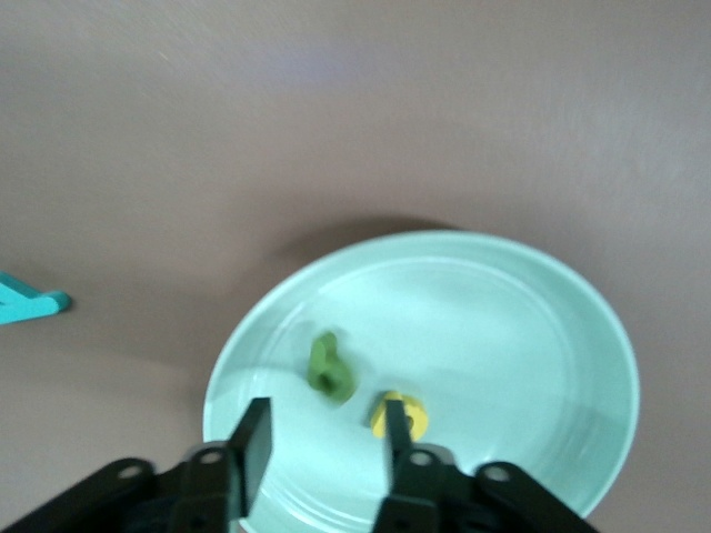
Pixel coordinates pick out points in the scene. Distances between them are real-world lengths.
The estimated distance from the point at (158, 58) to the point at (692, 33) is 0.212 metres.
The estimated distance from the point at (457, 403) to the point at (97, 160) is 0.198 metres.
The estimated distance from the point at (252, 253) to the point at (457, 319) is 0.098 metres.
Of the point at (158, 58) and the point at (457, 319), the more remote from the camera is the point at (457, 319).
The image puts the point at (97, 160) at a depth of 0.175 metres.
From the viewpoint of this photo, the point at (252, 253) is 0.191 metres away.
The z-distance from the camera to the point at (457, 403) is 0.217 metres.
